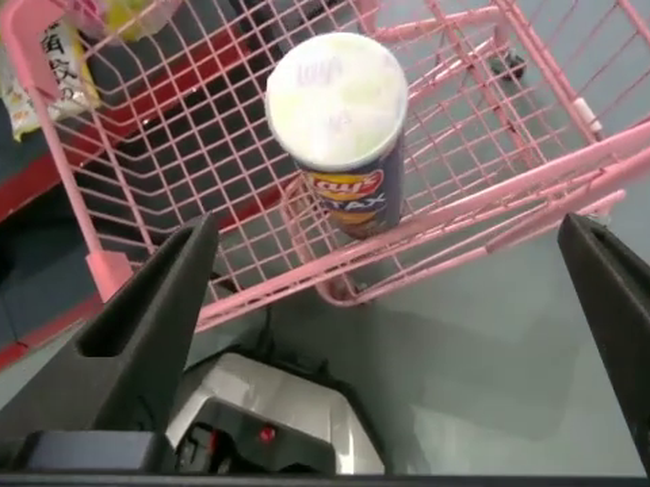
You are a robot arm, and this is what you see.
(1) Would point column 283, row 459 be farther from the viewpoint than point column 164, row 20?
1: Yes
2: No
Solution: 1
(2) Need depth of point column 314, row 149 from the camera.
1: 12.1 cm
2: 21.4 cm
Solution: 2
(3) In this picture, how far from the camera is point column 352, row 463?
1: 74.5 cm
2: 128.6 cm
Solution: 1
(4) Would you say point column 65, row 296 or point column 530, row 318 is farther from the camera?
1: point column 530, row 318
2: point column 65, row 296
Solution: 2
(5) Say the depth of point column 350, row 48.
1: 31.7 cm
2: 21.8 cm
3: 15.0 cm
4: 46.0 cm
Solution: 2
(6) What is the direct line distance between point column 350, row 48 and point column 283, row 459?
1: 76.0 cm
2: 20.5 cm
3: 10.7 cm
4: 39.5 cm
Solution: 1
